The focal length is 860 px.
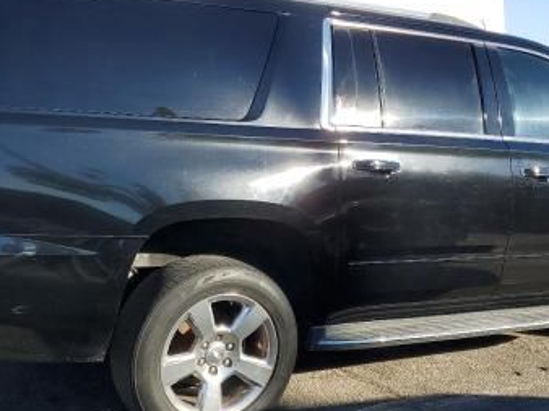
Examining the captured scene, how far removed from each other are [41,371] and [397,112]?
2335 mm

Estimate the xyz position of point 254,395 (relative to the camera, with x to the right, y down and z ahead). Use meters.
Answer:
(-0.09, 0.87, 3.88)

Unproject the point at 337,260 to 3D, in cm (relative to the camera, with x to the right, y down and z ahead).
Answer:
(29, 26, 402)

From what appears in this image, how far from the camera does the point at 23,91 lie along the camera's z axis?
10.9 feet

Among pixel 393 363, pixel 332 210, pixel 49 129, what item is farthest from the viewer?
pixel 393 363

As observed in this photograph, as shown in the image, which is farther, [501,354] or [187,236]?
[501,354]

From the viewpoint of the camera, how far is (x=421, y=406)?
14.2ft

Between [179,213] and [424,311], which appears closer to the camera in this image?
[179,213]

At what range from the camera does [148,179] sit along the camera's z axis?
347 centimetres

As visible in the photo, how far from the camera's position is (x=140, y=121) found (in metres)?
3.50

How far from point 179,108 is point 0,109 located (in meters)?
0.74

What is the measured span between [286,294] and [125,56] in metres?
1.36

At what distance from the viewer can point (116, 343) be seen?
3631mm

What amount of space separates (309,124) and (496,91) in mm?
1271

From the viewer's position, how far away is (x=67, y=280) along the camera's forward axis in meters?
3.38

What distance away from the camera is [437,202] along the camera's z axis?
14.0 ft

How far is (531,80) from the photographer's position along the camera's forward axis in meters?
4.82

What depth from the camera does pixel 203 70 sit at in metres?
3.74

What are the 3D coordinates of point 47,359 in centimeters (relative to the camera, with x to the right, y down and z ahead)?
(-93, 63, 348)

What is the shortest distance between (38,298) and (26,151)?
0.57 m

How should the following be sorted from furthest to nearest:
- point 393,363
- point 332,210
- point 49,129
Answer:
point 393,363
point 332,210
point 49,129

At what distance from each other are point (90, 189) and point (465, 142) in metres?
2.01

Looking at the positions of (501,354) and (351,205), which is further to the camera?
(501,354)
